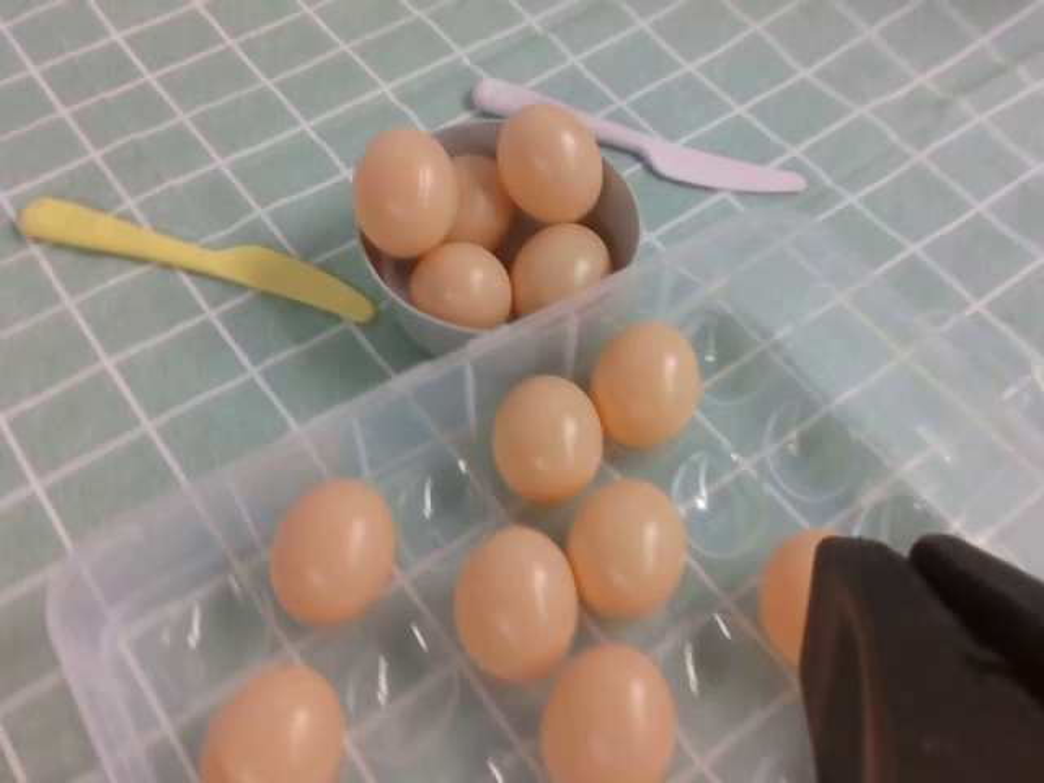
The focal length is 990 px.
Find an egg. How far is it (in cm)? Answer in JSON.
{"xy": [791, 596], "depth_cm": 33.8}
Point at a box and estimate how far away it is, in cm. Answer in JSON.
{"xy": [149, 573], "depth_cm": 35.0}
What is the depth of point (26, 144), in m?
0.501
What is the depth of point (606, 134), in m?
0.503
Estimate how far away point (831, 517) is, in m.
0.385
